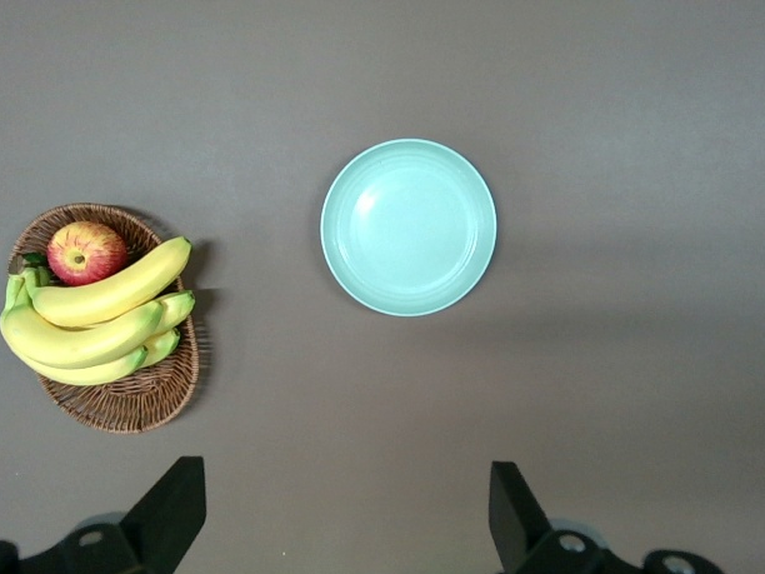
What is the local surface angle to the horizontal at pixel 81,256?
8°
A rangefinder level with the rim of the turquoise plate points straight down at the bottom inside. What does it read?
0.017 meters
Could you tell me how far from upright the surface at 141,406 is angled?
61°
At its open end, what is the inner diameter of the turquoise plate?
0.186 meters
